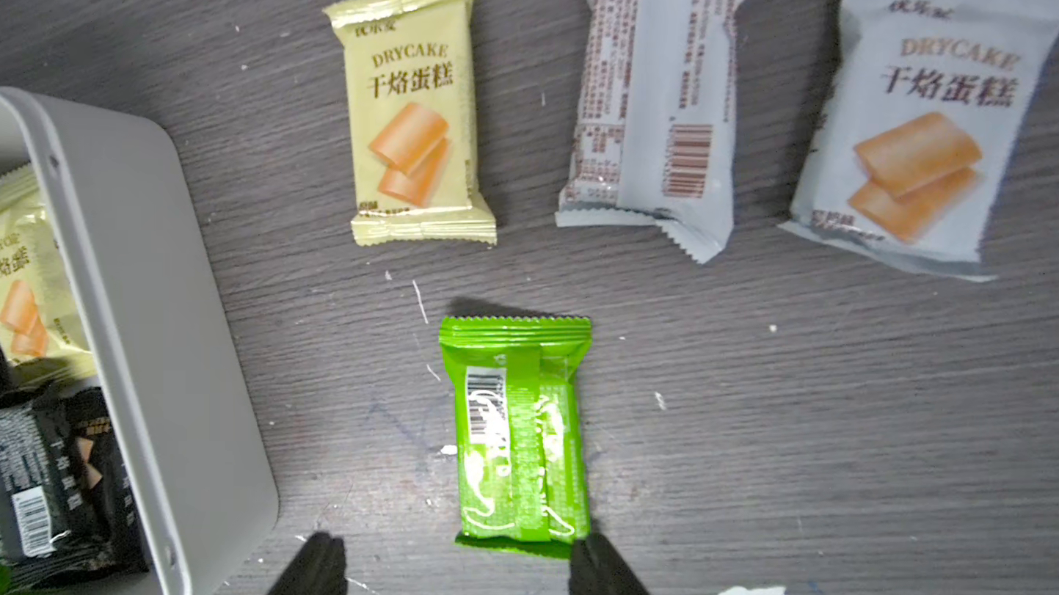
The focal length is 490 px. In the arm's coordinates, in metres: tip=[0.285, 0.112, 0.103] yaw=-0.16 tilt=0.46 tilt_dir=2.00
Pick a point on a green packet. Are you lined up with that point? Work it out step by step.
Green packet: pixel (514, 360)
Where the gripper would land: (537, 409)
Gap right in the image ~ -0.009 m
Gap up in the image ~ 0.014 m
Image right, in the arm's axes = (cos(yaw), sin(yaw)) = (cos(-0.16), sin(-0.16)) = (0.987, -0.159)
Image up, in the arm's axes = (-sin(yaw), cos(yaw)) = (0.159, 0.987)
Move = gap right * image right + gap up * image up = -0.009 * (0.987, -0.159) + 0.014 * (0.159, 0.987) = (-0.007, 0.015) m
Target = tip + move = (0.285, 0.112) + (-0.007, 0.015) = (0.278, 0.127) m
Length of the move = sqrt((-0.007)**2 + 0.015**2) = 0.017 m
Lined up (within 0.02 m)? 0.017 < 0.02, so yes
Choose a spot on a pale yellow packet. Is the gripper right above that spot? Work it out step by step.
Pale yellow packet: pixel (401, 27)
Where the gripper would land: (537, 409)
Gap right in the image ~ -0.048 m
Gap up in the image ~ 0.122 m
Image right, in the arm's axes = (cos(yaw), sin(yaw)) = (cos(-0.16), sin(-0.16)) = (0.987, -0.159)
Image up, in the arm's axes = (-sin(yaw), cos(yaw)) = (0.159, 0.987)
Move = gap right * image right + gap up * image up = -0.048 * (0.987, -0.159) + 0.122 * (0.159, 0.987) = (-0.028, 0.128) m
Target = tip + move = (0.285, 0.112) + (-0.028, 0.128) = (0.257, 0.240) m
Length of the move = sqrt((-0.028)**2 + 0.128**2) = 0.131 m
Lined up (within 0.02 m)? 0.131 >= 0.02, so no
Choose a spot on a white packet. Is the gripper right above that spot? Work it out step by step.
White packet: pixel (954, 9)
Where the gripper would land: (537, 409)
Gap right in the image ~ 0.113 m
Gap up in the image ~ 0.114 m
Image right, in the arm's axes = (cos(yaw), sin(yaw)) = (cos(-0.16), sin(-0.16)) = (0.987, -0.159)
Image up, in the arm's axes = (-sin(yaw), cos(yaw)) = (0.159, 0.987)
Move = gap right * image right + gap up * image up = 0.113 * (0.987, -0.159) + 0.114 * (0.159, 0.987) = (0.130, 0.095) m
Target = tip + move = (0.285, 0.112) + (0.130, 0.095) = (0.415, 0.207) m
Length of the move = sqrt(0.130**2 + 0.095**2) = 0.161 m
Lined up (within 0.02 m)? 0.161 >= 0.02, so no
